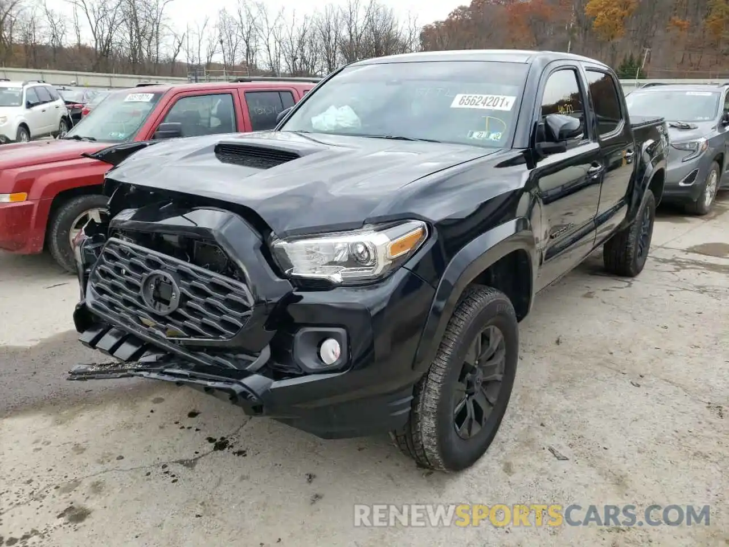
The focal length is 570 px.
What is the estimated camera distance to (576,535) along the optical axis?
90.5 inches

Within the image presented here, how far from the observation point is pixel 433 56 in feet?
12.0

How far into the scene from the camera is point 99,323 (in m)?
2.63

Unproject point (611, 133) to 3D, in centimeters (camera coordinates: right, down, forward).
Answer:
(180, -102, 417)

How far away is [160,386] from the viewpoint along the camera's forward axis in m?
3.42

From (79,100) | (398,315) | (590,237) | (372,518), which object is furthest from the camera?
(79,100)

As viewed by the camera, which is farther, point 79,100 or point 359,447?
point 79,100

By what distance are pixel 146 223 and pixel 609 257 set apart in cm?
433

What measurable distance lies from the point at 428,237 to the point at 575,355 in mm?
2173

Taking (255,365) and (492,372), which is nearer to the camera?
(255,365)

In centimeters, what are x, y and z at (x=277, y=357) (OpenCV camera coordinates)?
(-31, 30, 207)

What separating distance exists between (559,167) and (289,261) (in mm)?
1844

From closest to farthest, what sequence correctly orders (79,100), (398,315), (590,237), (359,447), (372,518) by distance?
(398,315) < (372,518) < (359,447) < (590,237) < (79,100)

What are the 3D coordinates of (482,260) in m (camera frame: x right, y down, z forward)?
(0.49, -0.06, 2.39)

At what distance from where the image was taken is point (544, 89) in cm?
324

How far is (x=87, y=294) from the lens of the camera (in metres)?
2.64

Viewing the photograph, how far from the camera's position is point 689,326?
4.32m

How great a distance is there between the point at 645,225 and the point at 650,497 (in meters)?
3.45

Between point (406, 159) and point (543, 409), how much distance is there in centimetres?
161

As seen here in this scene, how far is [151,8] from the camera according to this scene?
49125 mm

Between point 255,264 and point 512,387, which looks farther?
point 512,387

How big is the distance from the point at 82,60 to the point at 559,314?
5456 cm

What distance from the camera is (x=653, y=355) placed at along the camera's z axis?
151 inches
